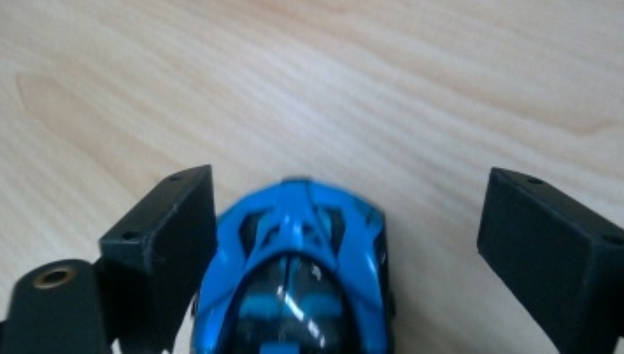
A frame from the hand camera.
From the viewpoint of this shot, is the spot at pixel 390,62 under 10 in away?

Yes

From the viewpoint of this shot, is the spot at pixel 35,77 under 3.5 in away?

No

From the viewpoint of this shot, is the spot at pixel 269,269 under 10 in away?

Yes

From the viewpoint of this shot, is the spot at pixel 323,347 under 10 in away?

Yes

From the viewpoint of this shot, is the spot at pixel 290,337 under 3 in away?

No

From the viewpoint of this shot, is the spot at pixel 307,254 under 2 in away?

No

